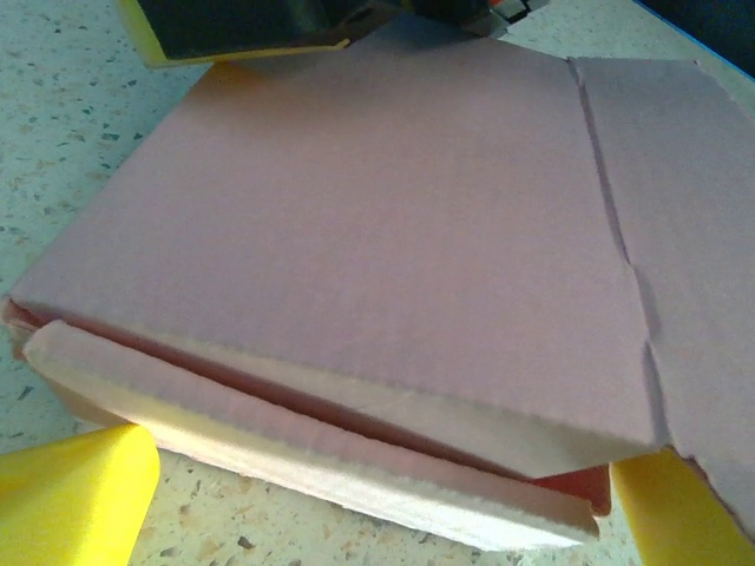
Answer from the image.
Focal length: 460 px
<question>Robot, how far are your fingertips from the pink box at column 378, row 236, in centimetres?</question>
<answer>4.4cm.</answer>
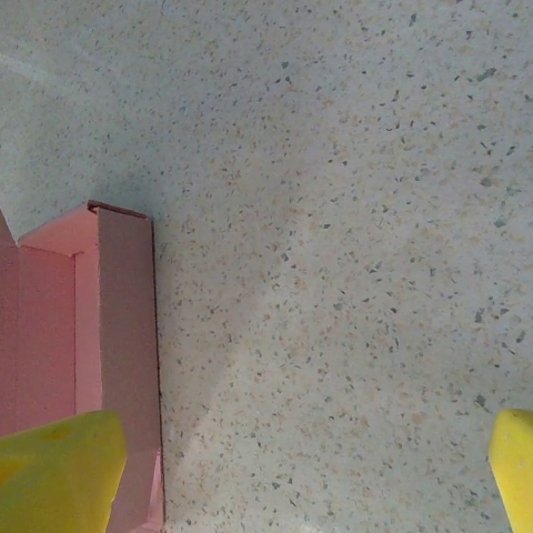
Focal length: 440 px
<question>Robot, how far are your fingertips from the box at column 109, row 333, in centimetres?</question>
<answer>19.2cm.</answer>
